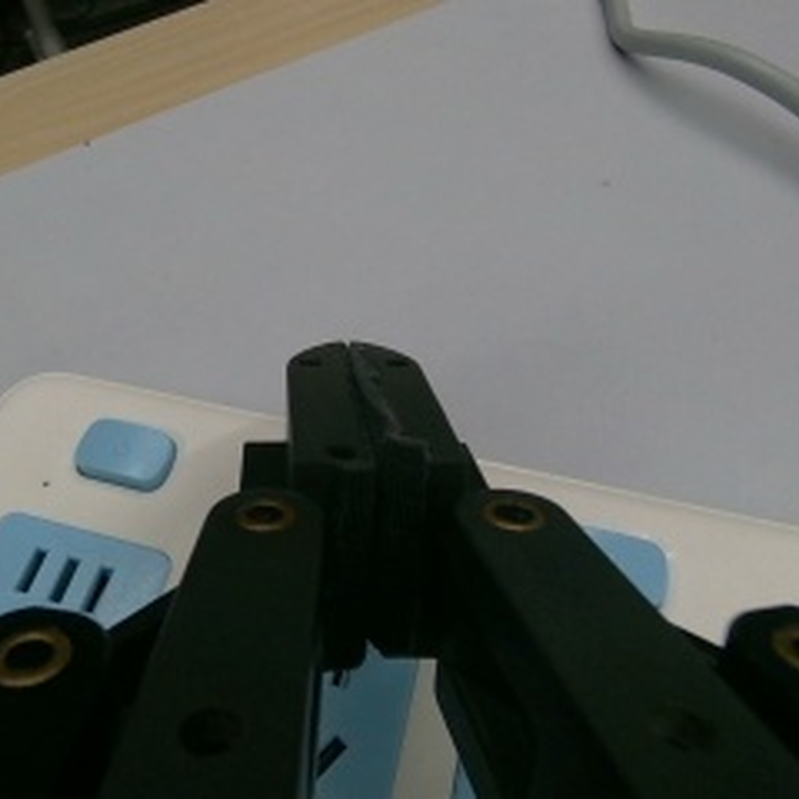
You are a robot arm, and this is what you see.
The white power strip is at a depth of 0.113 metres.
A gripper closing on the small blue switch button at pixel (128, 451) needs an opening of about 0.012 metres.
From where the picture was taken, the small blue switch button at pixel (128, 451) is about 0.133 metres away.
